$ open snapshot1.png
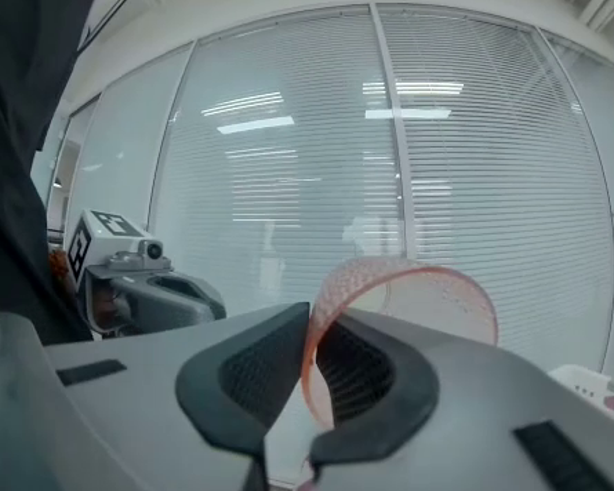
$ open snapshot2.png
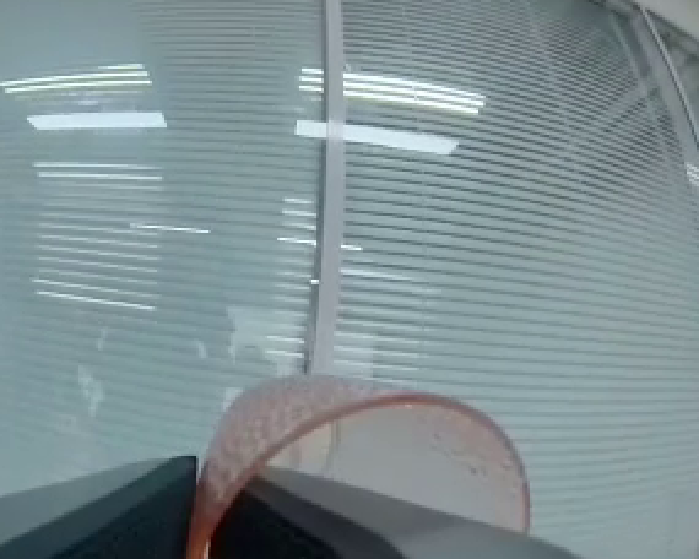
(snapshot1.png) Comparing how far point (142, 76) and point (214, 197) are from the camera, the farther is point (142, 76).
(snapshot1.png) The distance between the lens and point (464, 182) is 23.0 inches.
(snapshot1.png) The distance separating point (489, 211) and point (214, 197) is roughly 40.7 inches.
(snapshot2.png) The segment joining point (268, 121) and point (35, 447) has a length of 29.3 inches.
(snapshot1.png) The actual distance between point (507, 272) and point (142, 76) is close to 91.2 inches.
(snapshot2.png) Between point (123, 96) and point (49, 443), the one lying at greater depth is point (123, 96).
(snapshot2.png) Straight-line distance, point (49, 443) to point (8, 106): 29.0 inches.
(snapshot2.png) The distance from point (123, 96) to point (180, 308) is 18.0 inches.
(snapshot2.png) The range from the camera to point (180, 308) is 22.1 inches.
